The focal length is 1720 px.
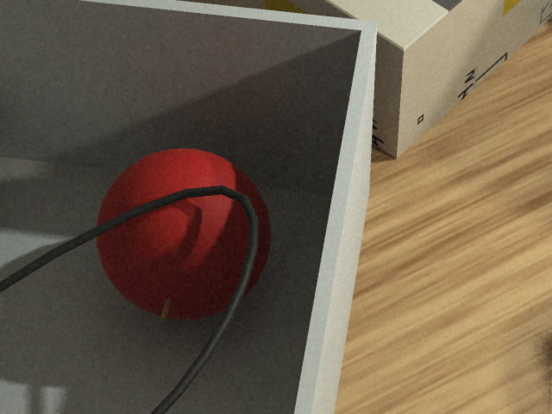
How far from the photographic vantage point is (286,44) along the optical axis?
0.743 meters

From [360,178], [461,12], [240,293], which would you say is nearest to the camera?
[240,293]

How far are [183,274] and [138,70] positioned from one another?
0.337 ft

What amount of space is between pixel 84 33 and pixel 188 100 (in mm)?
59

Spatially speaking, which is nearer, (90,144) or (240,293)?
(240,293)

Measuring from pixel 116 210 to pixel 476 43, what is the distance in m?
0.209

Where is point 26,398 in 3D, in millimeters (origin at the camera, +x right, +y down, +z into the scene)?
(-110, 84, 757)

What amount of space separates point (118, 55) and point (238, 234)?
0.102m

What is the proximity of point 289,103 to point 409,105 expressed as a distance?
7.1 centimetres

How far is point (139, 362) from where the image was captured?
0.767m

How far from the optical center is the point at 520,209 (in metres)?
0.820

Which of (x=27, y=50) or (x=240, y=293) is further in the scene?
(x=27, y=50)

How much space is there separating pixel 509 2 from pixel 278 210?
0.153 meters

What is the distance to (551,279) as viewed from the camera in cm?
79.5

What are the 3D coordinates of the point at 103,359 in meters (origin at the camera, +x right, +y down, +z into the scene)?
(-0.077, 0.068, 0.769)

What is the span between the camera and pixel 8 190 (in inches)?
32.59

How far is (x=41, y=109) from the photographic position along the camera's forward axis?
806mm

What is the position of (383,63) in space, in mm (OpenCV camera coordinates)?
(50, -66, 795)

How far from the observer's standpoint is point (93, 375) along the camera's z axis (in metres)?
0.764

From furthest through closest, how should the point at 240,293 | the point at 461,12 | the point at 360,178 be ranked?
the point at 461,12 > the point at 360,178 > the point at 240,293

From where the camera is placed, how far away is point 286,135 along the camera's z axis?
31.20 inches

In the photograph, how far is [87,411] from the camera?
29.62 inches
